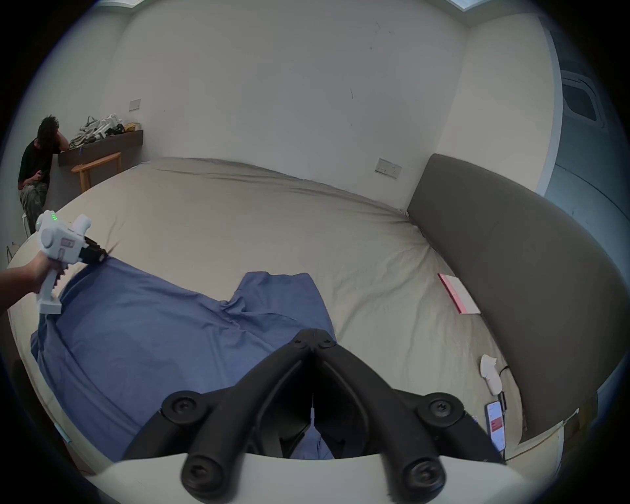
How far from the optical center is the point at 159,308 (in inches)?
10.41

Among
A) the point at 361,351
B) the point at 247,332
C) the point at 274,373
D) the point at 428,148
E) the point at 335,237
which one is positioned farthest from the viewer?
the point at 428,148

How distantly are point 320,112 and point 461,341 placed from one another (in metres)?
1.309

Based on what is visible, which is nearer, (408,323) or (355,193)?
(408,323)

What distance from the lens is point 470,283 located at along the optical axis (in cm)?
60.2

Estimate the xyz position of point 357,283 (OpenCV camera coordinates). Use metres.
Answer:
(0.116, 0.083, 0.491)

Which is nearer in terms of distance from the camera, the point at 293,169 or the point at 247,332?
the point at 247,332

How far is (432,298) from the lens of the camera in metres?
0.521

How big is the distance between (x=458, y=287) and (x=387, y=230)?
0.428m

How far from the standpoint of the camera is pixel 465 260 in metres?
0.658

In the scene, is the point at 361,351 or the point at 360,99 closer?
the point at 361,351

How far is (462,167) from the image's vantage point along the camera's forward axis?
72.1cm

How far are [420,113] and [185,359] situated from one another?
1.567 meters

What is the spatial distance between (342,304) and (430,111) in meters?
1.361

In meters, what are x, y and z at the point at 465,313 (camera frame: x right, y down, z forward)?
(0.530, 0.217, 0.494)

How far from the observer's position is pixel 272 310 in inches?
13.47

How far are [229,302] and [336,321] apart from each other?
0.719 feet

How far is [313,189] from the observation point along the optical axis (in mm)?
1043

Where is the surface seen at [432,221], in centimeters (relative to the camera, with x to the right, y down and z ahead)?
(68.1, -17.8, 93.5)

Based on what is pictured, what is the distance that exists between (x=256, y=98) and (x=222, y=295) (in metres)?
1.198

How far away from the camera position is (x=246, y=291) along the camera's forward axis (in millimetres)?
357

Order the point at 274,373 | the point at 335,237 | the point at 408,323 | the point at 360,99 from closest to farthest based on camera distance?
the point at 274,373 → the point at 408,323 → the point at 335,237 → the point at 360,99

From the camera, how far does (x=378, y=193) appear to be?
1226 millimetres
